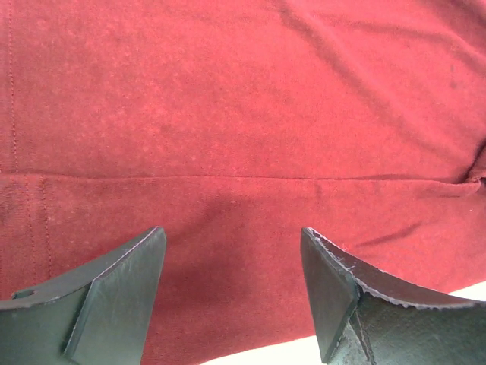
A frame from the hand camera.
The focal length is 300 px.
Figure out the distance from the fingertips to the maroon cloth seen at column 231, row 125. (in metres)
approximately 0.084 m
